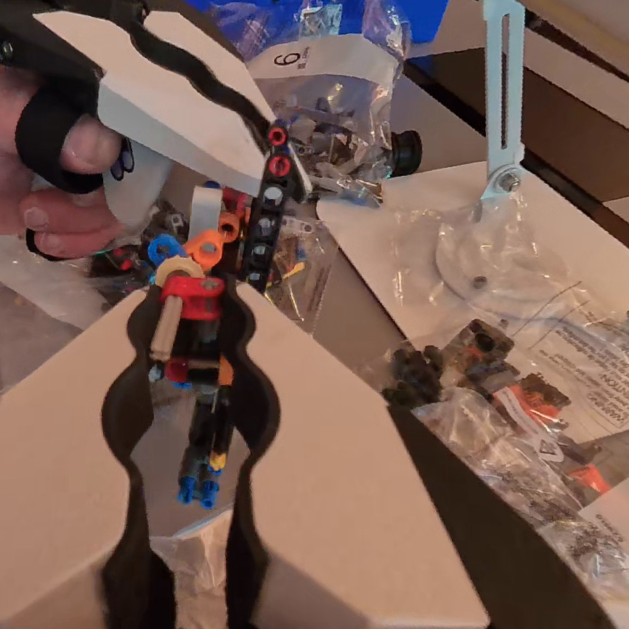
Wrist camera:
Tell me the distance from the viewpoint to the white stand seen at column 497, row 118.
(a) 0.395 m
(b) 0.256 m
a
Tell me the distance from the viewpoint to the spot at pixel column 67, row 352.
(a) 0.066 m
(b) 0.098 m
b
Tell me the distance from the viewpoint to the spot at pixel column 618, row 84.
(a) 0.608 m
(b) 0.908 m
a
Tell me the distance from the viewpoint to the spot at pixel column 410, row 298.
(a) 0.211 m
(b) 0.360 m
b
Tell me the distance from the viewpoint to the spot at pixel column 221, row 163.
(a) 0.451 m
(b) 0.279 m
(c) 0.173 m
c
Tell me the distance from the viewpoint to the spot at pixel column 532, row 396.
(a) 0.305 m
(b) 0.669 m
a
